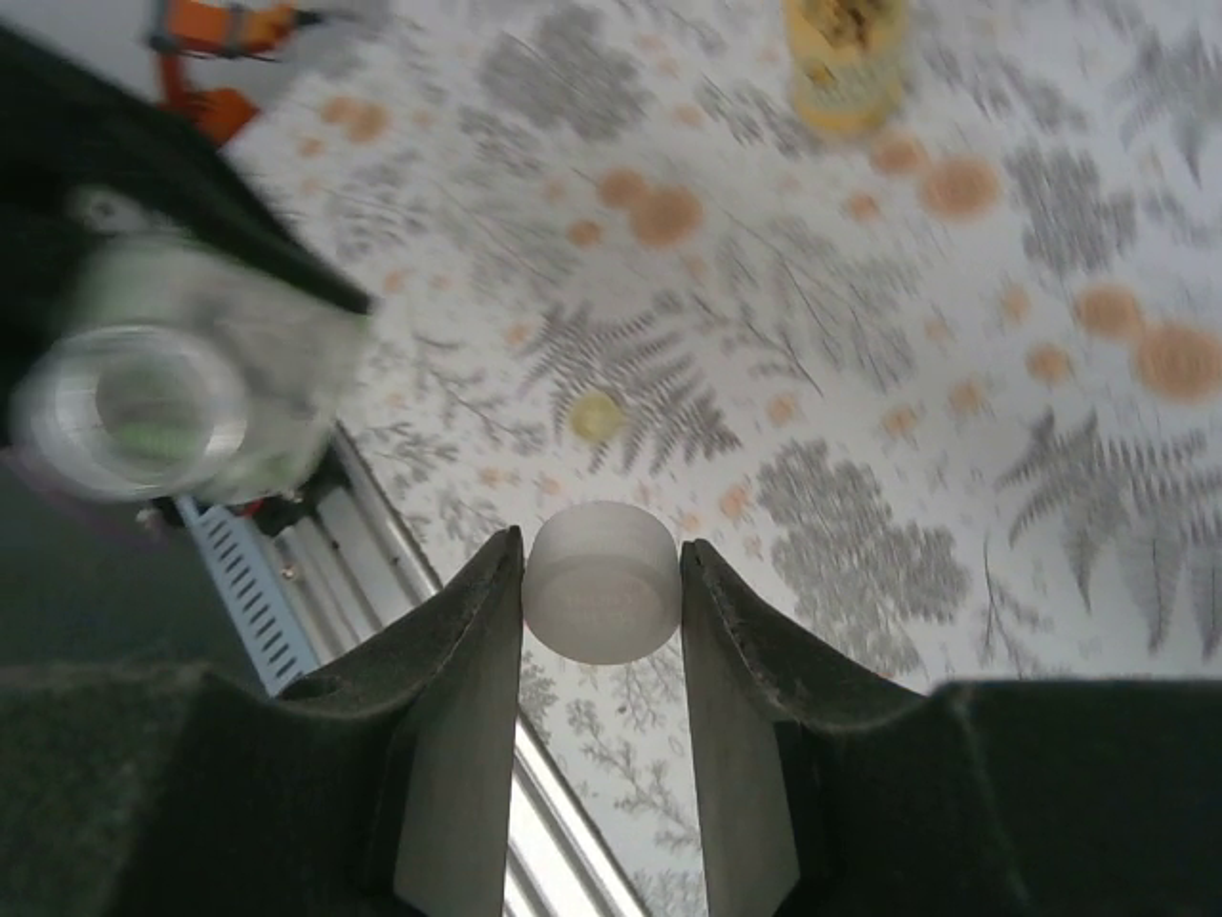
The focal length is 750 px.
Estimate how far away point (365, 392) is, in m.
0.519
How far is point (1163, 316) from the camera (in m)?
0.371
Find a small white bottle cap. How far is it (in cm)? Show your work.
Pixel: (600, 583)
Edges: (602, 503), (602, 663)
Span in the image = 663 - 503 = 160 px
Real span ≈ 3.1 cm
Distance from the camera = focal length × real span / span in the image = 750 × 3.1 / 160 = 14.5 cm
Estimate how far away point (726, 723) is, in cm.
9.1
